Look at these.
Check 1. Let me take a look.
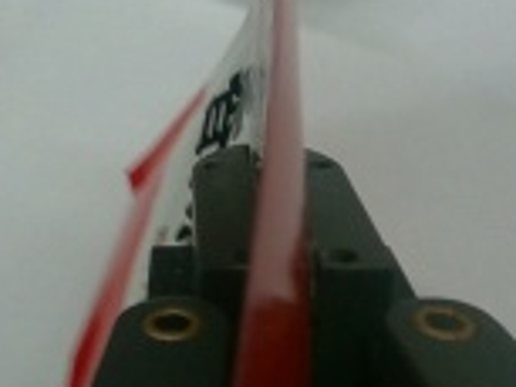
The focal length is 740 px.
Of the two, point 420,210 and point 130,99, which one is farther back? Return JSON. {"value": "point 130,99"}
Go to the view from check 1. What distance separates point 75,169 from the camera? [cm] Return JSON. {"value_cm": 30}
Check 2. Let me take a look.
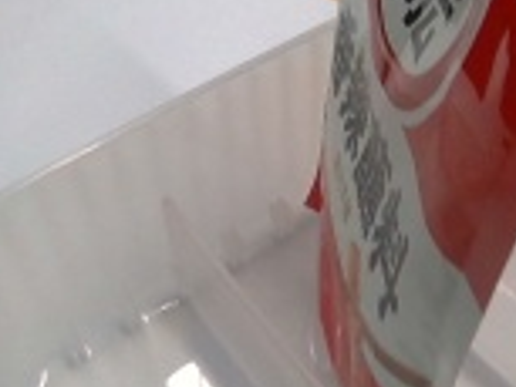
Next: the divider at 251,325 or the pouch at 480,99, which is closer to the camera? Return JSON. {"value": "pouch"}
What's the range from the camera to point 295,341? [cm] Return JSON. {"value_cm": 29}
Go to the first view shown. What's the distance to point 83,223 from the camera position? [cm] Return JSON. {"value_cm": 29}
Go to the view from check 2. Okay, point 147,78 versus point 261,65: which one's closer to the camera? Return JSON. {"value": "point 261,65"}
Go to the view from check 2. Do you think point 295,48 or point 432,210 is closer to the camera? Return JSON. {"value": "point 432,210"}
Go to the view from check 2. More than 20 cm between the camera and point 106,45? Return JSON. {"value": true}
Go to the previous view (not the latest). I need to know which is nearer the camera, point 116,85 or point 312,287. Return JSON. {"value": "point 312,287"}
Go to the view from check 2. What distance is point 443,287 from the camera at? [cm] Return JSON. {"value_cm": 15}
